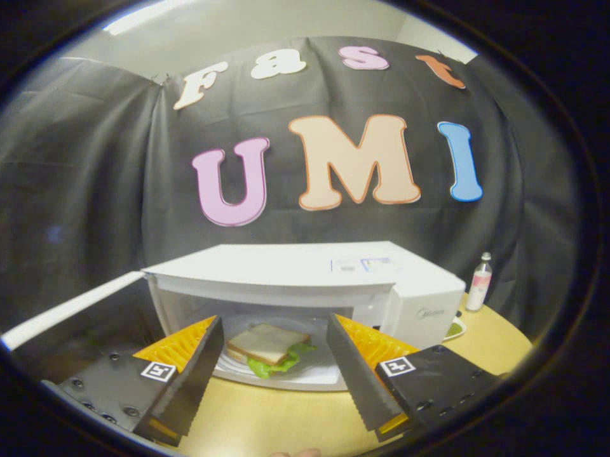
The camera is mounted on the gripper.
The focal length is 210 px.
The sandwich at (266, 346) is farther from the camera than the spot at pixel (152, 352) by 22.6 cm.
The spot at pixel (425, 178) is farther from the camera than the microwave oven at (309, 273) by 28.7 cm.
